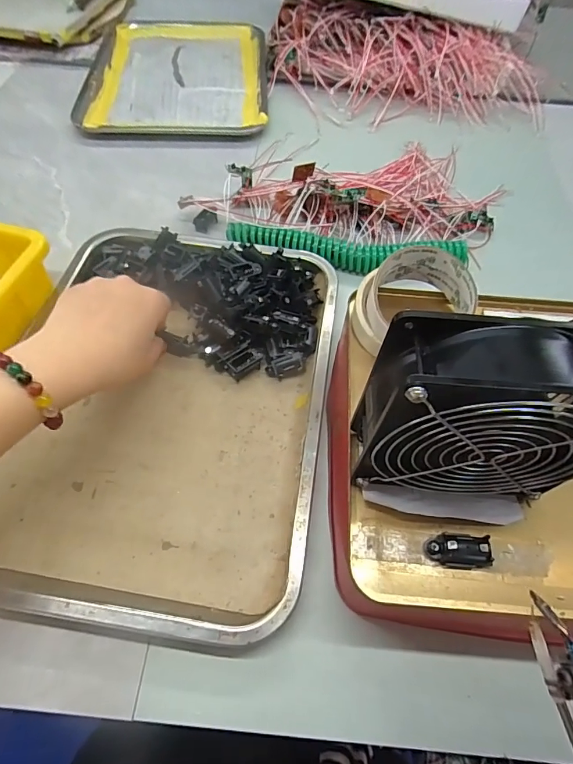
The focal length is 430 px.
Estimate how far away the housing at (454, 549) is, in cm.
24.6
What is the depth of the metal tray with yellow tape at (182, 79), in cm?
65.8
